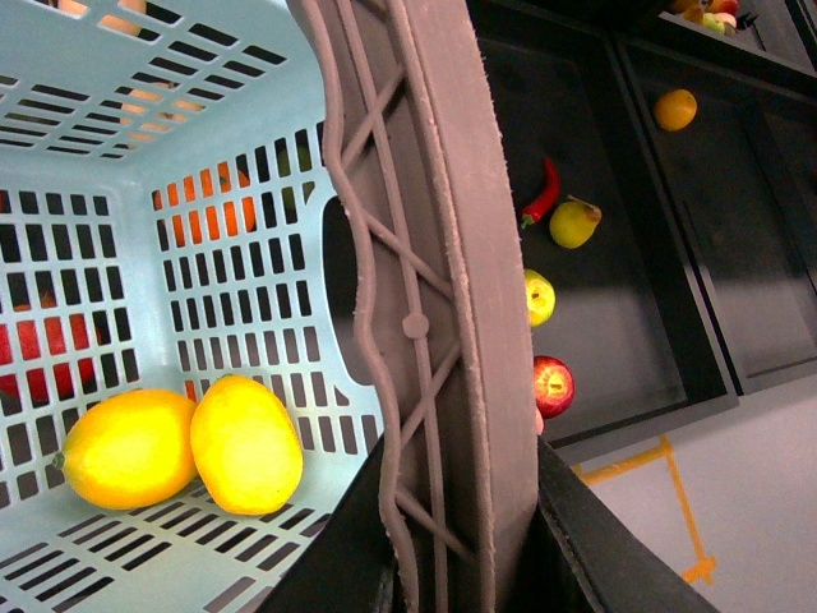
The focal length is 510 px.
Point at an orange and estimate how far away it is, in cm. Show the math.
Pixel: (677, 107)
Edge pixels: (667, 94), (684, 127)
Apparent size = sqrt((684 - 667)**2 + (127 - 94)**2) = 37 px
True size ~ 8.0 cm
Depth = focal length * true size / apparent size = 510 * 8.0 / 37 = 110.3 cm
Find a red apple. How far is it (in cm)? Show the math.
Pixel: (554, 386)
Edge pixels: (554, 358), (554, 416)
Apparent size = 416 - 358 = 58 px
True size ~ 7.5 cm
Depth = focal length * true size / apparent size = 510 * 7.5 / 58 = 65.9 cm
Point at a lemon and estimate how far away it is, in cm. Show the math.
Pixel: (248, 454)
Edge pixels: (222, 377), (267, 513)
Apparent size = sqrt((267 - 222)**2 + (513 - 377)**2) = 143 px
True size ~ 8.1 cm
Depth = focal length * true size / apparent size = 510 * 8.1 / 143 = 28.9 cm
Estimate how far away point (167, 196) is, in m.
0.322
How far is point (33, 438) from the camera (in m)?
0.277
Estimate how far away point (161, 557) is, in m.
0.243
